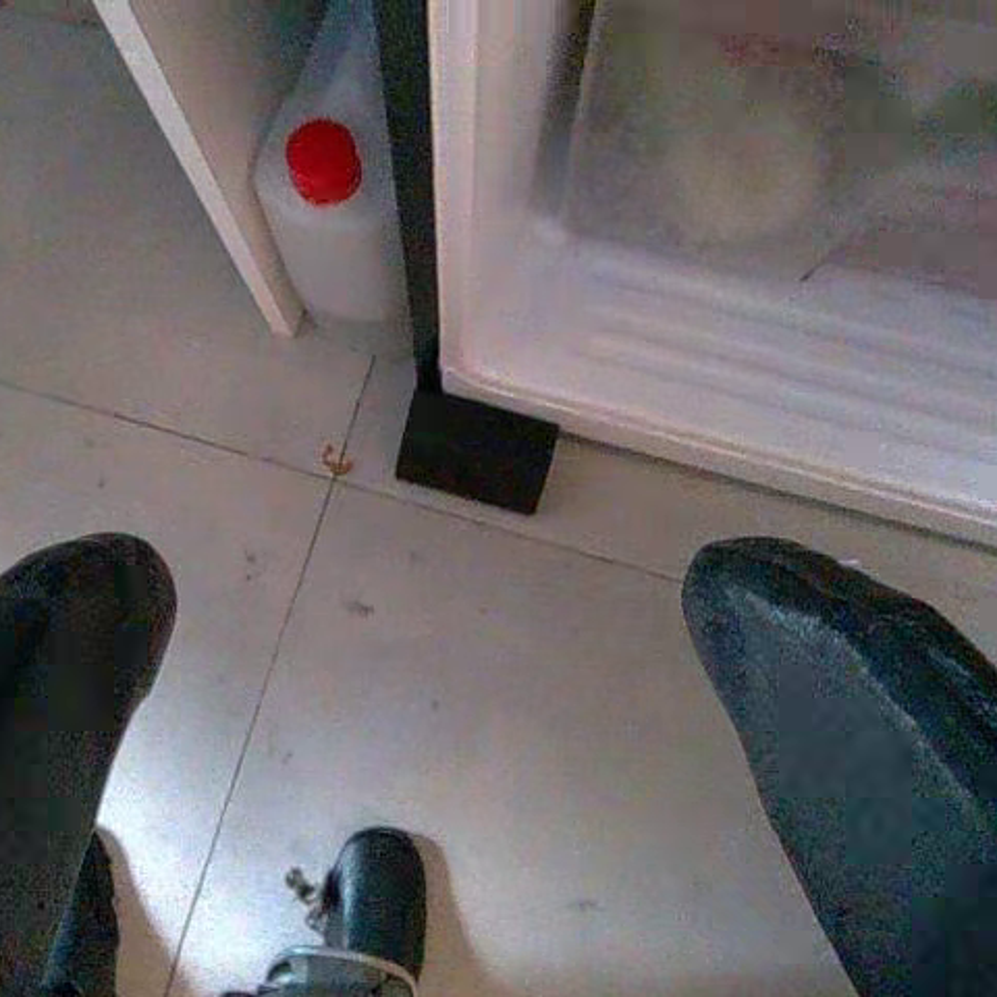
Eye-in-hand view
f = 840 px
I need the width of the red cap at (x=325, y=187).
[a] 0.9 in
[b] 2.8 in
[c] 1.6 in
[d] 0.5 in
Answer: c
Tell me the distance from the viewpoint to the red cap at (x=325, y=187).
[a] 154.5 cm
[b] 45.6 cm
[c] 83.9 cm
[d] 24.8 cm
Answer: b
